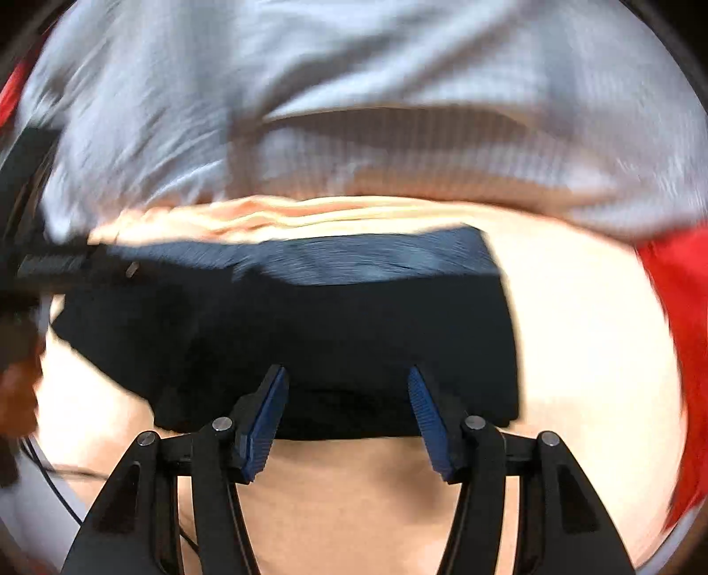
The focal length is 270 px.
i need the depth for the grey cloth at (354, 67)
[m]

0.151 meters.

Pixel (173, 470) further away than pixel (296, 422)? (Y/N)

N.

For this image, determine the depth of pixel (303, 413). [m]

0.153 meters.

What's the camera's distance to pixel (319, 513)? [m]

0.122 meters.

